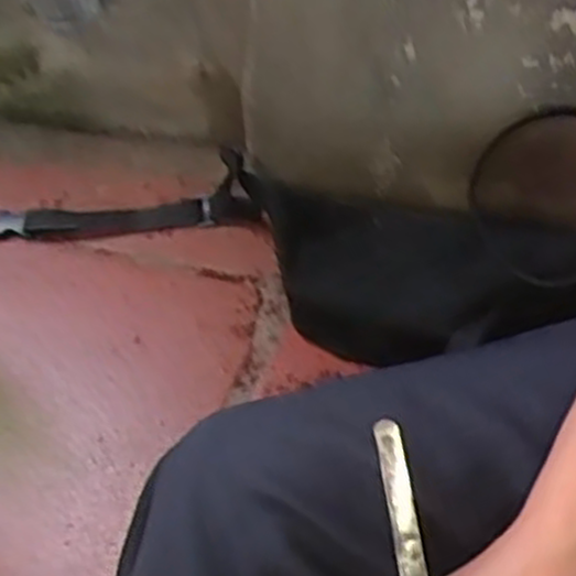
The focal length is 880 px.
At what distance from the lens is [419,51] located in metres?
0.719

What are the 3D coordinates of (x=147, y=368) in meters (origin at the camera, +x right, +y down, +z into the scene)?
(-0.115, 0.068, 0.754)

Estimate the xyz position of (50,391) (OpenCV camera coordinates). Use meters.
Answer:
(-0.192, 0.087, 0.755)

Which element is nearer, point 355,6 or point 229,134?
point 355,6

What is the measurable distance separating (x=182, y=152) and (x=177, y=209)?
0.072 m

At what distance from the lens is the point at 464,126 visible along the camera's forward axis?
2.367 ft

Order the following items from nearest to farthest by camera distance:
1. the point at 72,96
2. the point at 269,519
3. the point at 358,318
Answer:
the point at 269,519, the point at 358,318, the point at 72,96

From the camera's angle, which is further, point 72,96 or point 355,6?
point 72,96

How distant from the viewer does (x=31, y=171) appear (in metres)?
0.907

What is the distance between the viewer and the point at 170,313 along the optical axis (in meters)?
0.784

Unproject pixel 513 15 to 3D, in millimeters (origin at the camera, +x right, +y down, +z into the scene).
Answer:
(169, -202, 667)

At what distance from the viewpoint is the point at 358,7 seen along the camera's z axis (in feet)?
2.402

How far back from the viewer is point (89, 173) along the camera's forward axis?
88.8cm

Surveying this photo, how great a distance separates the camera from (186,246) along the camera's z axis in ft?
2.728

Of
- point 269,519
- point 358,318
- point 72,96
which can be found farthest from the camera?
point 72,96

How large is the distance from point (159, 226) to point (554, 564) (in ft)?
1.951

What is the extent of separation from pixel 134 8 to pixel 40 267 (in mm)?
252

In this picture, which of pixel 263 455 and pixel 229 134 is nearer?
pixel 263 455

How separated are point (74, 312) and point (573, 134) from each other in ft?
1.450

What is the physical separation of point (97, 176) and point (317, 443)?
1.836ft

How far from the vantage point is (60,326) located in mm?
788

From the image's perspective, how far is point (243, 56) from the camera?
2.579ft

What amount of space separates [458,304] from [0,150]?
50.2 centimetres
